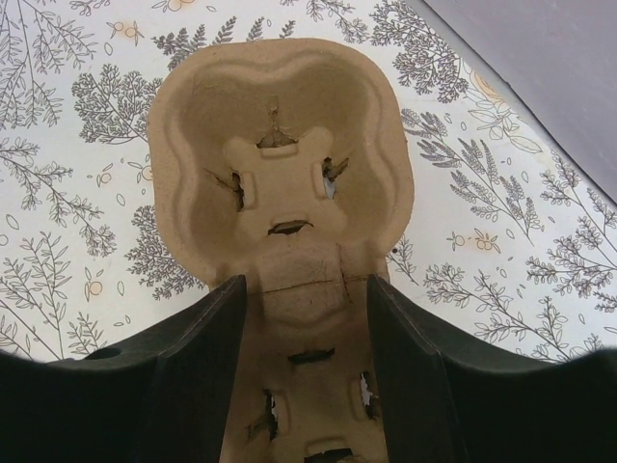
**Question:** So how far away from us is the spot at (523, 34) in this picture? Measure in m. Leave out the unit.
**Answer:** 0.221

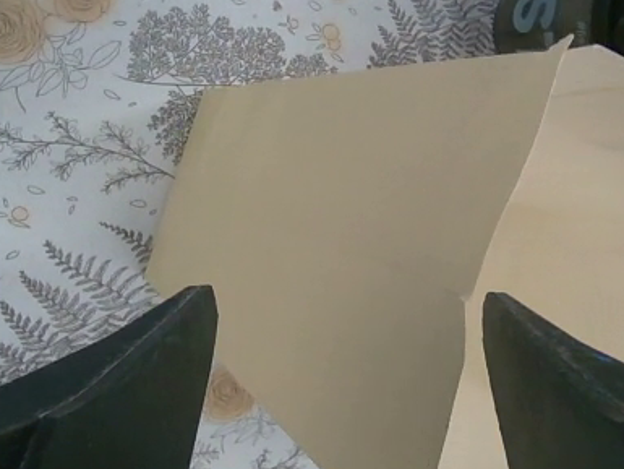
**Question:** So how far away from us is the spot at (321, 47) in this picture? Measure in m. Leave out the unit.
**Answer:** 0.387

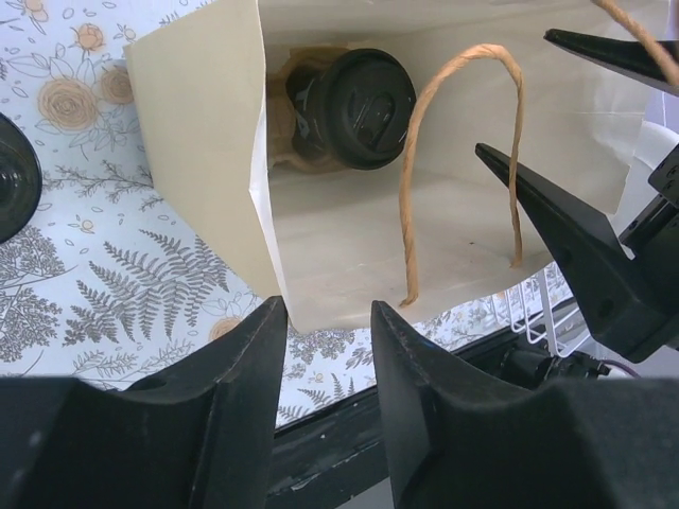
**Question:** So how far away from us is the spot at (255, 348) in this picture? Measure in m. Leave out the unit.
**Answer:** 0.095

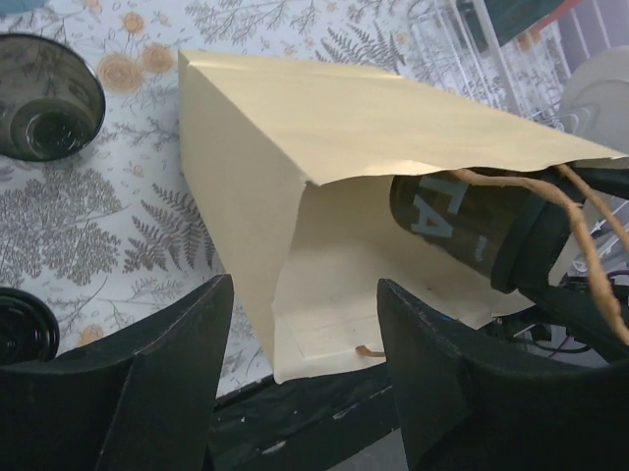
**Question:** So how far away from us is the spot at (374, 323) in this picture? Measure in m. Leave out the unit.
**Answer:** 0.250

